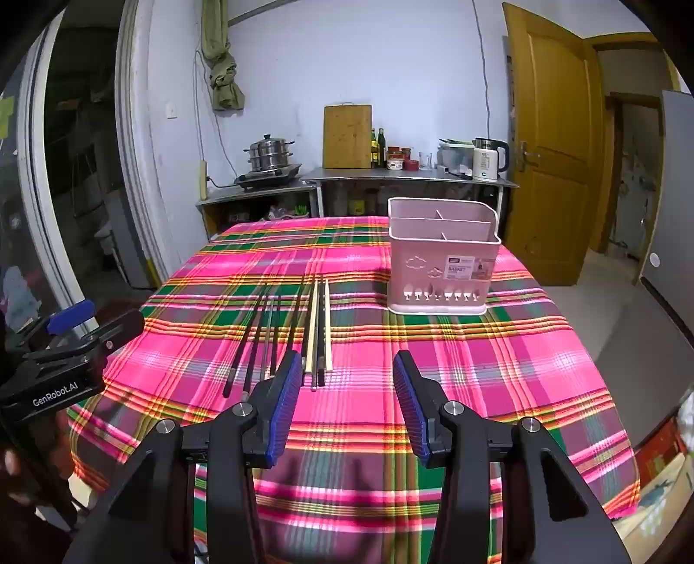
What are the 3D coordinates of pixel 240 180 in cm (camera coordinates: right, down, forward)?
(-59.0, -62.8, 133.3)

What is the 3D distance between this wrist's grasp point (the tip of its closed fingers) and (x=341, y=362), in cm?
17.7

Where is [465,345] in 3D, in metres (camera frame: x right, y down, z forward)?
(0.149, 0.066, 0.303)

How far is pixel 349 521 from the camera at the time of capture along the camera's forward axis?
0.495 feet

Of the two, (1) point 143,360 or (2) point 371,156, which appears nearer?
(1) point 143,360

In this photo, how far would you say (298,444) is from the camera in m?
0.215

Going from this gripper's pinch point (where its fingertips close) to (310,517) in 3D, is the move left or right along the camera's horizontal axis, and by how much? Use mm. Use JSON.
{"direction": "left", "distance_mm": 29}

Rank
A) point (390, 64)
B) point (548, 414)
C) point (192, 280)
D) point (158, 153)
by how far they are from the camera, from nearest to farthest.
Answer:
point (548, 414) < point (192, 280) < point (158, 153) < point (390, 64)

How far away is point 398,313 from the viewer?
366 millimetres

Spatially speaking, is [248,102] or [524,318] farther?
[248,102]

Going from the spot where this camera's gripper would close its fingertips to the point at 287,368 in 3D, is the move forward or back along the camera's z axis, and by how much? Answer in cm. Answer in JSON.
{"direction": "back", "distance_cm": 2.9}

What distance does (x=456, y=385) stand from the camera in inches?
10.17

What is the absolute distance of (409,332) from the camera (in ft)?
1.086

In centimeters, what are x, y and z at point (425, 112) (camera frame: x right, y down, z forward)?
(52.2, -117.4, 140.4)

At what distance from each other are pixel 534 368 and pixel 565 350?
69mm

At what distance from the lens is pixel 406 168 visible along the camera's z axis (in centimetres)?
150.8

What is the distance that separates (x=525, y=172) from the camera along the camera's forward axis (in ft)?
3.911

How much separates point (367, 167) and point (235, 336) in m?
1.516

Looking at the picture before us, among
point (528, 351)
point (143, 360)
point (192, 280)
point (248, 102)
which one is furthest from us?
point (248, 102)

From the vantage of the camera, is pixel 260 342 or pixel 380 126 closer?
pixel 260 342

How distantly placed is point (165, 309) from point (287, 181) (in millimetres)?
1185

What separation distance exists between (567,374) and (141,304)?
89.38 inches

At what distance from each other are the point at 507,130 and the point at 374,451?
6.727ft

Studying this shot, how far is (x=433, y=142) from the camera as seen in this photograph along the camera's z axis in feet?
4.953

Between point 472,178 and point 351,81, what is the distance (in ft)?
3.298

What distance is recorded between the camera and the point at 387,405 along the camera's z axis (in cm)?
24.6

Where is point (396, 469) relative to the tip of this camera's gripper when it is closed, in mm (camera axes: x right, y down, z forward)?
(42, 115, 59)
